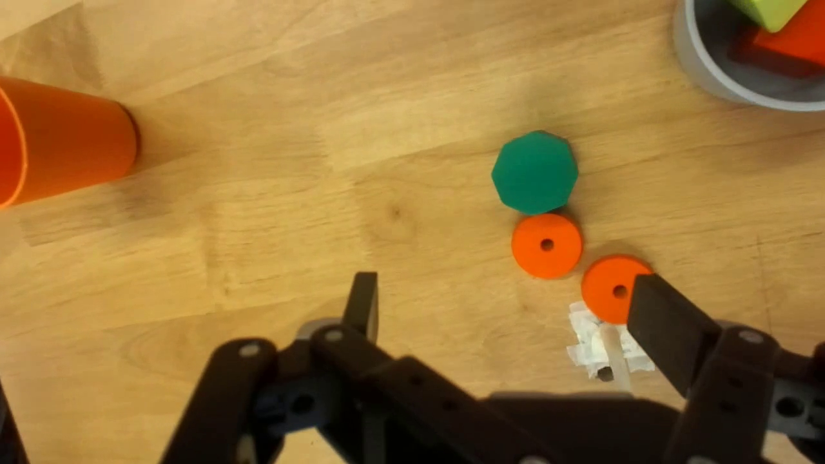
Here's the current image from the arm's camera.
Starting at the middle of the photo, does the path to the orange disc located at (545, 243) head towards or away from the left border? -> Away from.
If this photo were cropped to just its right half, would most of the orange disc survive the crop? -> Yes.
